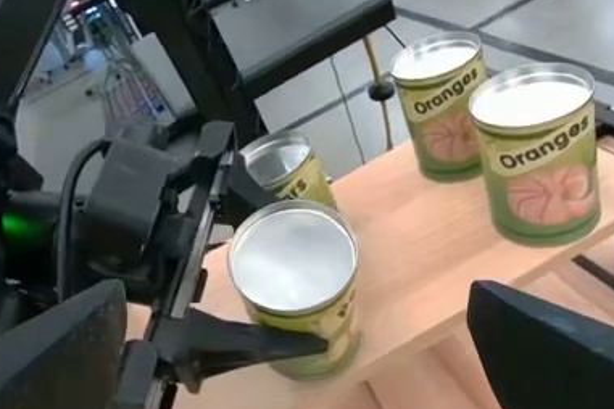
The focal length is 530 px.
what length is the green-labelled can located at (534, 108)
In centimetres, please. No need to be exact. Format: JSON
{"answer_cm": 11}
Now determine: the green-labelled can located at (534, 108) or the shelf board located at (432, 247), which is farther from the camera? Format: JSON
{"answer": "shelf board"}
